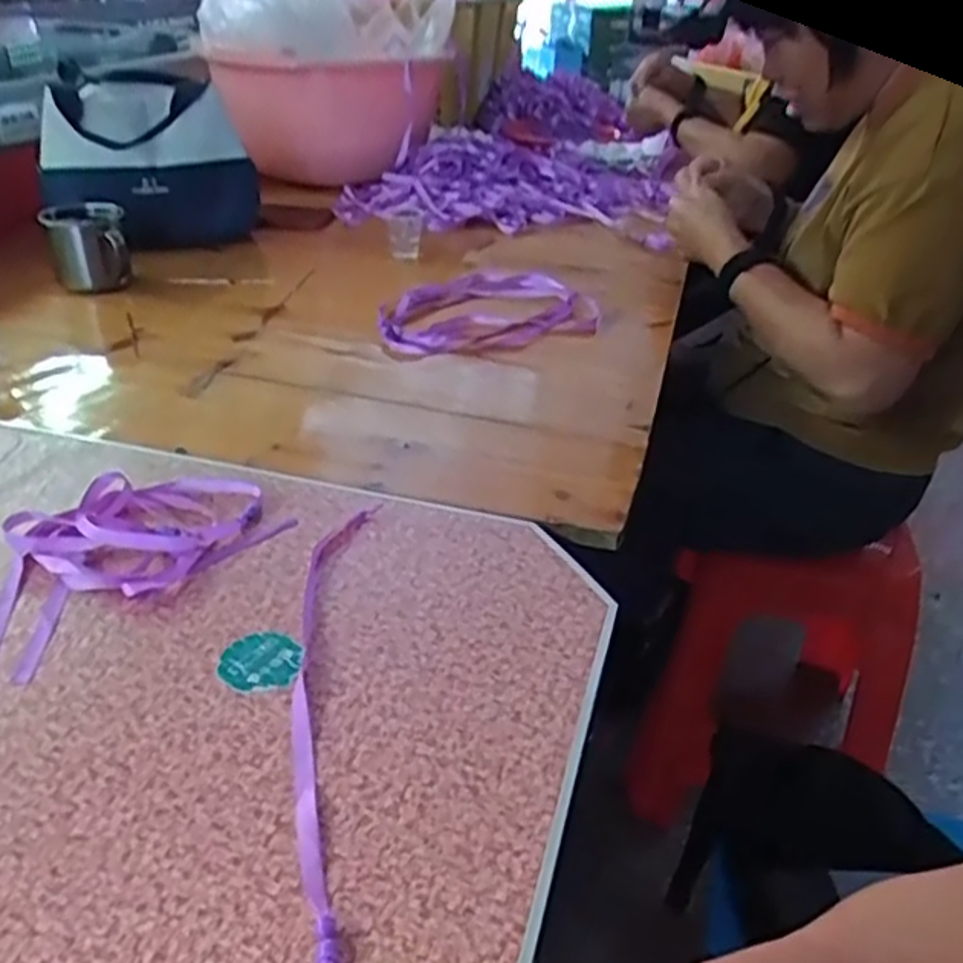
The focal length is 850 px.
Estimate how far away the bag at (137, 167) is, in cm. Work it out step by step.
Edges: (38, 175), (258, 175)
True size ≈ 28.6 cm
Size in pixels = 258 - 38 = 220 px
Depth = focal length · true size / size in pixels = 850 · 28.6 / 220 = 110.5 cm
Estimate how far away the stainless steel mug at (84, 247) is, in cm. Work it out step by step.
Edges: (37, 216), (123, 216)
True size ≈ 9.7 cm
Size in pixels = 123 - 37 = 86 px
Depth = focal length · true size / size in pixels = 850 · 9.7 / 86 = 95.9 cm
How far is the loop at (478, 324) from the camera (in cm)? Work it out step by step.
Edges: (377, 323), (594, 301)
True size ≈ 23.9 cm
Size in pixels = √((594 - 377)² + (323 - 301)²) = 218 px
Depth = focal length · true size / size in pixels = 850 · 23.9 / 218 = 93.2 cm
